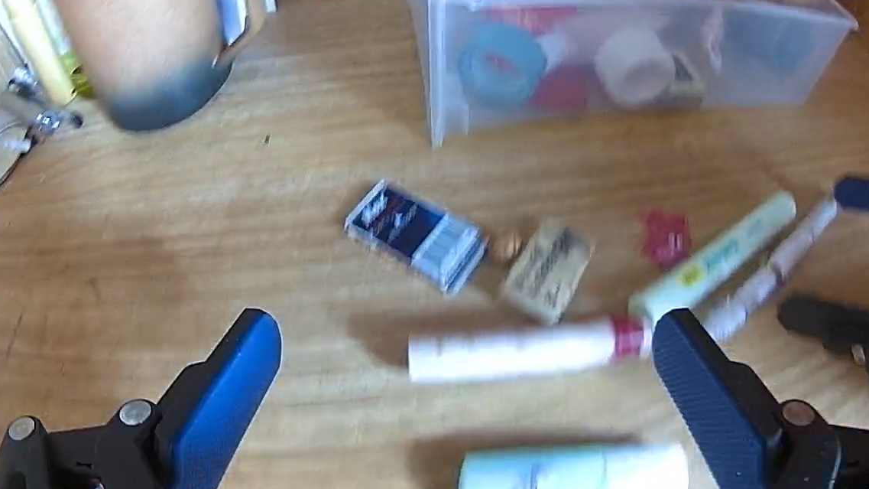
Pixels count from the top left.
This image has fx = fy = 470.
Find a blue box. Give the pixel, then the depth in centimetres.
(414,236), 18.1 cm
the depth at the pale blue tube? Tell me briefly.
Somewhere near 11.7 cm.
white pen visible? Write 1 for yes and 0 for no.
1
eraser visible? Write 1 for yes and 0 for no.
1
